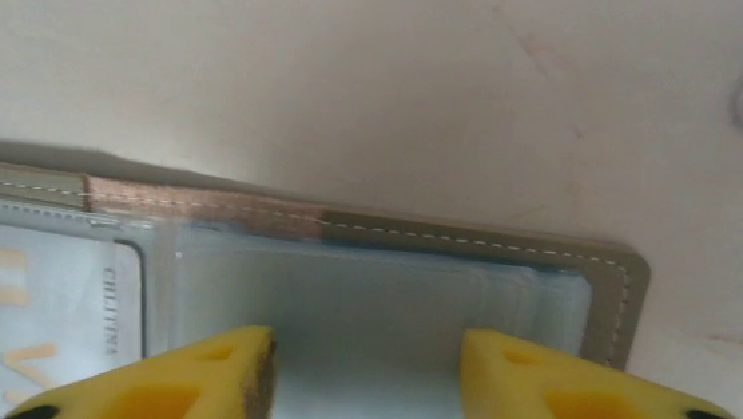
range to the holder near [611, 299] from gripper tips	2 inches
